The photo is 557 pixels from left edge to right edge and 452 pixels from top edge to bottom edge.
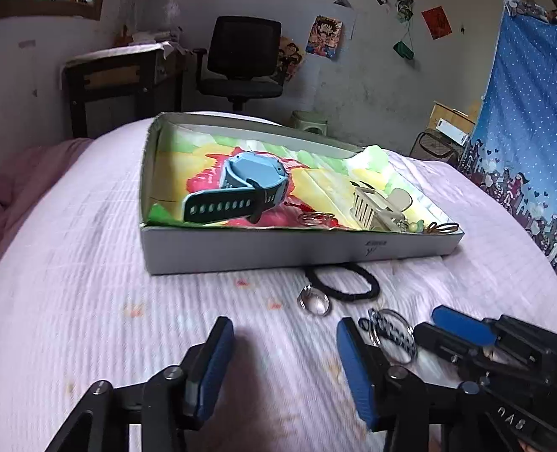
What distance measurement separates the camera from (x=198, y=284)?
0.142 meters

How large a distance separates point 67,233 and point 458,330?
12.02 inches

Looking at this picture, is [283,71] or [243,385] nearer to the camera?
[243,385]

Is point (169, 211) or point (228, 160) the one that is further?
point (228, 160)

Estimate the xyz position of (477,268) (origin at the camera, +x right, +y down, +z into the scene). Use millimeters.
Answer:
(268, 49, 271)

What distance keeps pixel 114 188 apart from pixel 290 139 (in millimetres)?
268

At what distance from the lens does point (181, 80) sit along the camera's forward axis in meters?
1.597

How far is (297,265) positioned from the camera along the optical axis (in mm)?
177

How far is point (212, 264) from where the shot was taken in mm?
147

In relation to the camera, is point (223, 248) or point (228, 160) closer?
point (223, 248)

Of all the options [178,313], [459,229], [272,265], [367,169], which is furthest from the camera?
[367,169]

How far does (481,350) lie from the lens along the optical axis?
0.108m

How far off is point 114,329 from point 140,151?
0.242m

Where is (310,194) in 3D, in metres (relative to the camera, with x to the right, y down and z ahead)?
(0.034, -0.034, 0.277)

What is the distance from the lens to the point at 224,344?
0.094 meters

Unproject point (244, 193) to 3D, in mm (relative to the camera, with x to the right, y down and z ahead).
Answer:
(-19, -19, 149)

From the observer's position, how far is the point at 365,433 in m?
0.085

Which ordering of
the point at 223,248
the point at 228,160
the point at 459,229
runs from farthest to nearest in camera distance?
1. the point at 459,229
2. the point at 228,160
3. the point at 223,248

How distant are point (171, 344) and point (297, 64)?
85.92 inches

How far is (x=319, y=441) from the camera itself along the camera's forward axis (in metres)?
0.080

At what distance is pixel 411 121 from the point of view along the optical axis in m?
2.249

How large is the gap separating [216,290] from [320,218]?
0.130 metres

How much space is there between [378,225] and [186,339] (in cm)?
19.1
